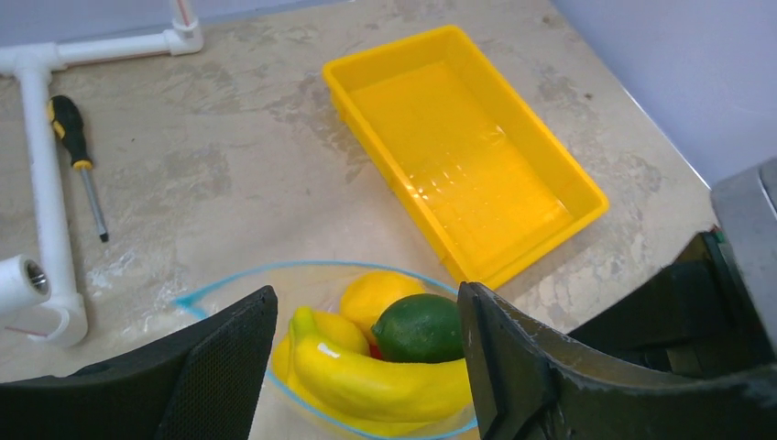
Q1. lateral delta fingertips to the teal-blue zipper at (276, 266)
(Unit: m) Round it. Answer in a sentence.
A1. To be in line with the teal-blue zipper at (276, 266), the fingertips should slide 0.13 m left.

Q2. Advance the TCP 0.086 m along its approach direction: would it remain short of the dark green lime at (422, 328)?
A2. nope

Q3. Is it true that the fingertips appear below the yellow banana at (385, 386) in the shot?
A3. Nope.

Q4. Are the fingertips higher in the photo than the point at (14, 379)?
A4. Yep.

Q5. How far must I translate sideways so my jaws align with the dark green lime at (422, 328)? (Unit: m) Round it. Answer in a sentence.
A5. The arm's lateral step to align the jaws with the dark green lime at (422, 328) is 0.03 m right.

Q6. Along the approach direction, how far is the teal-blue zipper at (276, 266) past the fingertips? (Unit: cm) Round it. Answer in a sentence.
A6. Depth-wise, along the approach, the teal-blue zipper at (276, 266) lies in front of the fingers by 19 cm.

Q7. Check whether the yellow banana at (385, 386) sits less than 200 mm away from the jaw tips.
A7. yep

